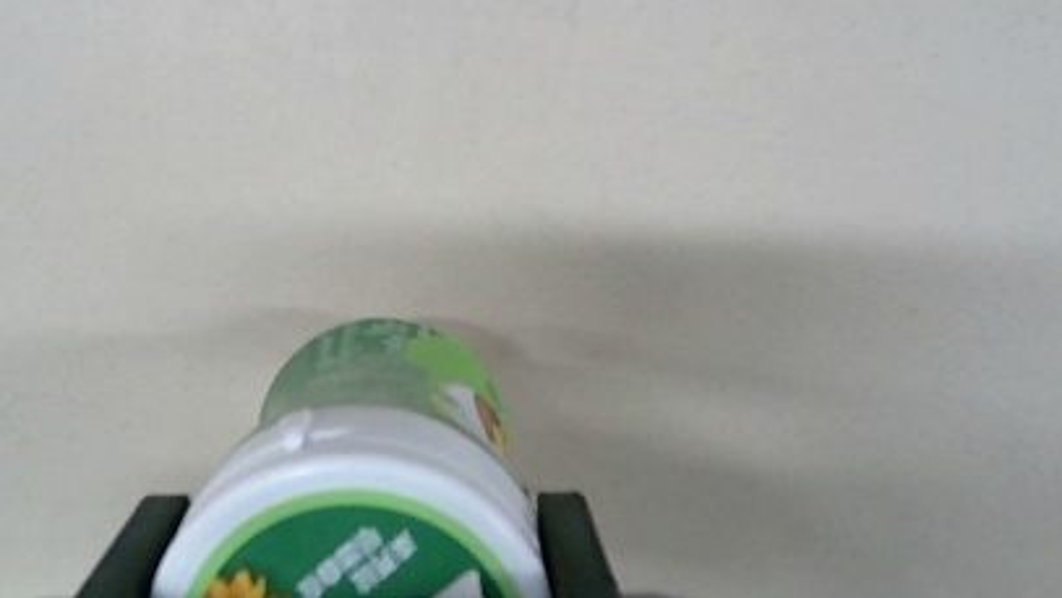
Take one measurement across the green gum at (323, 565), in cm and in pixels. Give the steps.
Actual size ≈ 4.8 cm
Edges: (157, 565), (544, 565)
Size in pixels = 544 - 157 = 387 px
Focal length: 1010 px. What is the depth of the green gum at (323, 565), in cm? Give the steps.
Distance = focal length · actual size / size in pixels = 1010 · 4.8 / 387 = 12.5 cm
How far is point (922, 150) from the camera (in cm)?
22.4
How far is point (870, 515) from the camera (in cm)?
23.3
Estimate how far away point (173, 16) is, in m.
0.23
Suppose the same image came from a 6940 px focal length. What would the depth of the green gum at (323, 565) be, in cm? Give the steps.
Distance = focal length · actual size / size in pixels = 6940 · 4.8 / 387 = 86.1 cm
